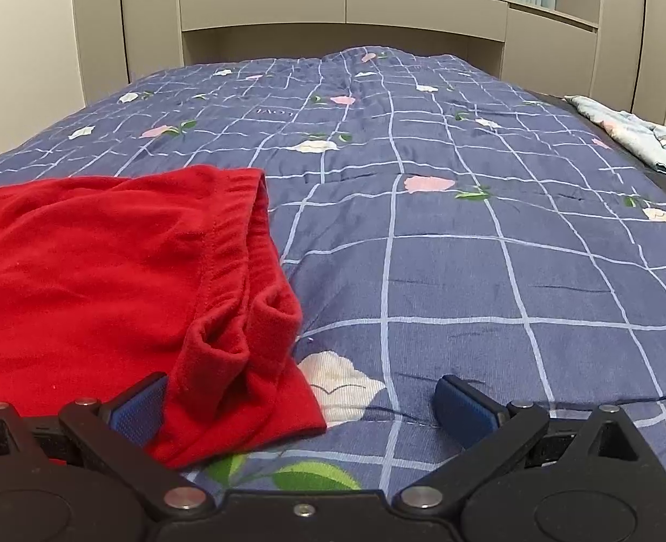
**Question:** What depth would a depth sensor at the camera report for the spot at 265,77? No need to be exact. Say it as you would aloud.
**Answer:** Seventy-eight centimetres.

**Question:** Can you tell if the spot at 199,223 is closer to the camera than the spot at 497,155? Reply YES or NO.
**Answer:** YES.

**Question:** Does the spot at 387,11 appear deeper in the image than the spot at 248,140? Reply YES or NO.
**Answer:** YES.

